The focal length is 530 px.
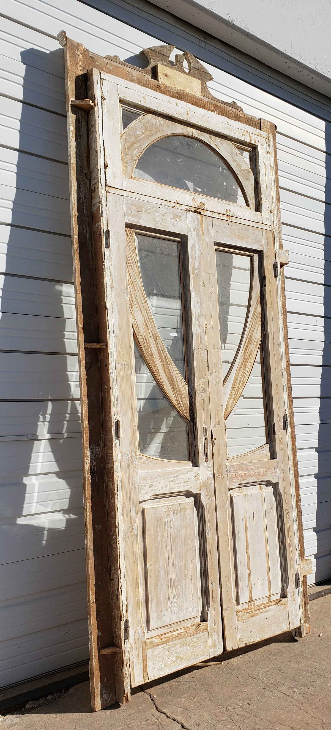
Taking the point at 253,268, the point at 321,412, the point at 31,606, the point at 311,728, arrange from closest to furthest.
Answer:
the point at 311,728
the point at 31,606
the point at 253,268
the point at 321,412

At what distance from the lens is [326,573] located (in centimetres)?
402

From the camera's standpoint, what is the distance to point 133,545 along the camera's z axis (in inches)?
93.8

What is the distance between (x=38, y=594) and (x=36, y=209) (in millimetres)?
1915

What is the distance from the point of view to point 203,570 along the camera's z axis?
2639 mm

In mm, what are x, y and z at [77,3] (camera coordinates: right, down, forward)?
(-483, -1980, 2875)

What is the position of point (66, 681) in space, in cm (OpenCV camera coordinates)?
(-47, 150, 249)

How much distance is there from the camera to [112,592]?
236 cm

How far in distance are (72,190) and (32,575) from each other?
1855 millimetres

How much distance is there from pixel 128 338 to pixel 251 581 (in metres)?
1.47

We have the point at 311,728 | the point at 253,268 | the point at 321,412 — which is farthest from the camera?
the point at 321,412

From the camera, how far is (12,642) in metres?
2.46

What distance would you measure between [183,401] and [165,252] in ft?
2.56

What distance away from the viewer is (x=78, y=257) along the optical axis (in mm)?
2447

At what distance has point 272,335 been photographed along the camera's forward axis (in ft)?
10.3

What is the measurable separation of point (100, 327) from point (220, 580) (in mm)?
1419

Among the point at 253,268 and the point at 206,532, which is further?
the point at 253,268

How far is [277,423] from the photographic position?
3.09 meters

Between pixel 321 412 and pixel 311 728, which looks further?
pixel 321 412

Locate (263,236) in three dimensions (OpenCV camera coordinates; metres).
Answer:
(0.59, -0.78, 3.17)

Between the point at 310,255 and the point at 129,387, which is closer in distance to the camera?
the point at 129,387

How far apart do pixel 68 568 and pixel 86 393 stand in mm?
944

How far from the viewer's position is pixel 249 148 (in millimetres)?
3229
